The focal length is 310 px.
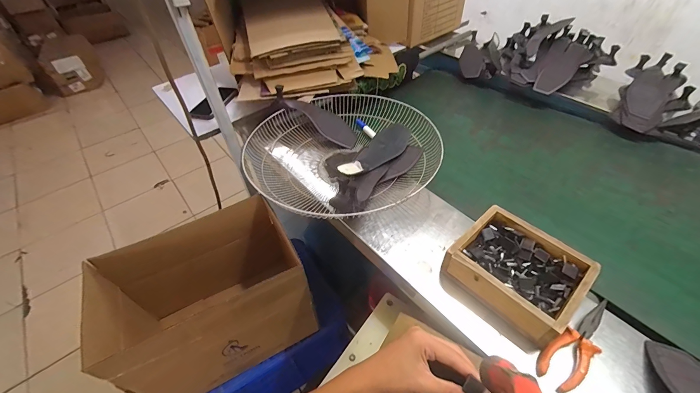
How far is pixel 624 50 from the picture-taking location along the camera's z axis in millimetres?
1433

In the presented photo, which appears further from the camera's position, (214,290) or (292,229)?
(292,229)

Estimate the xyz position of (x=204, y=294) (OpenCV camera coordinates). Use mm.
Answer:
(-488, 331, 1037)

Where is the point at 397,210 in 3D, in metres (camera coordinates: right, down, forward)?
(0.096, 0.028, 0.631)

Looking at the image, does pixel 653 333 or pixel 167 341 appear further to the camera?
pixel 167 341

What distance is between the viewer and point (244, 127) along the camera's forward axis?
2.802 ft

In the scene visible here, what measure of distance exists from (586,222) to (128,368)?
3.208ft

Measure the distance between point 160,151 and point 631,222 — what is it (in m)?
2.357

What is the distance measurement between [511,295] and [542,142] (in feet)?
1.756

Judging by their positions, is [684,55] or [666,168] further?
[684,55]

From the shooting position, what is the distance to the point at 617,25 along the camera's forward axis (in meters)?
1.419

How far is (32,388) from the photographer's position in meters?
1.189

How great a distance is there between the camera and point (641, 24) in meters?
1.361

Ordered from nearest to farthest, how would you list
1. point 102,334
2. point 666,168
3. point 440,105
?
1. point 102,334
2. point 666,168
3. point 440,105

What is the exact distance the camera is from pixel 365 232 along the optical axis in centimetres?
61.0

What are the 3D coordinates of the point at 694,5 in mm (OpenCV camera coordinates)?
(1371, -761, 1227)

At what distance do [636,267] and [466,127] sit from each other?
50.6 cm

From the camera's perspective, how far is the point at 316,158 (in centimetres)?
77.9

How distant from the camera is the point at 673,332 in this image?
0.482 metres

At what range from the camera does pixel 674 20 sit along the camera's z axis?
128.5 centimetres

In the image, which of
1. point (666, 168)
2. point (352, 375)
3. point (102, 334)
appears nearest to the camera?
point (352, 375)

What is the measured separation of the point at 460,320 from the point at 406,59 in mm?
928

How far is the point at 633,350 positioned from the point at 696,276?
0.233 m
